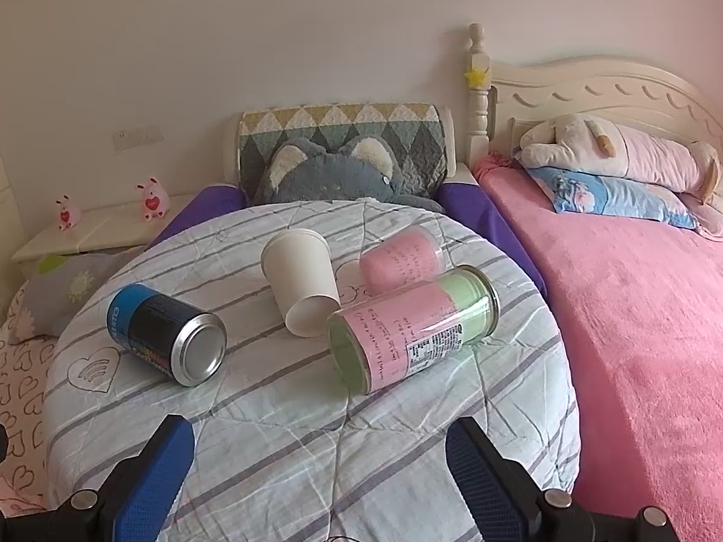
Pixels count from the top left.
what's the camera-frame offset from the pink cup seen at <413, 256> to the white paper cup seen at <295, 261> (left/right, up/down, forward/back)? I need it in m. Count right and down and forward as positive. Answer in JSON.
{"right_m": -0.113, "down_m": 0.008, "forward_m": -0.006}

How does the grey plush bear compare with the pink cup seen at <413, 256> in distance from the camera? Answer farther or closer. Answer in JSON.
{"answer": "farther"}

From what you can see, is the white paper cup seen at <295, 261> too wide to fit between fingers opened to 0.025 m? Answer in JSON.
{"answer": true}

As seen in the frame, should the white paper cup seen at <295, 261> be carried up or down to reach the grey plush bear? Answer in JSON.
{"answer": "up"}

